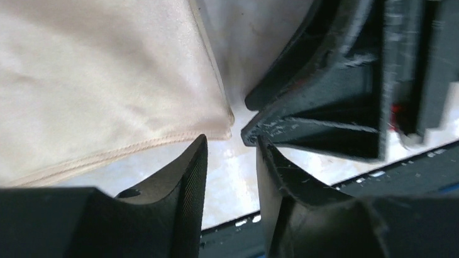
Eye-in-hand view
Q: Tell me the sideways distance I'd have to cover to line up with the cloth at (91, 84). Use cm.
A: left by 9 centimeters
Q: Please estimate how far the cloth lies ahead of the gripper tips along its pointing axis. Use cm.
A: roughly 4 centimeters
